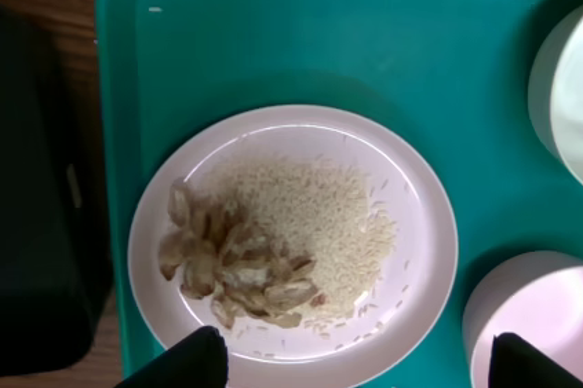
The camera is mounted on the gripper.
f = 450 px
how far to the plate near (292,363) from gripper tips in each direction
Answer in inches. left 1.7 inches / down 6.2 inches / forward 5.6 inches
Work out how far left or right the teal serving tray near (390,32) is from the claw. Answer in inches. right 0.7 inches
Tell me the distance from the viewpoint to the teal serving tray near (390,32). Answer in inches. 9.5 inches
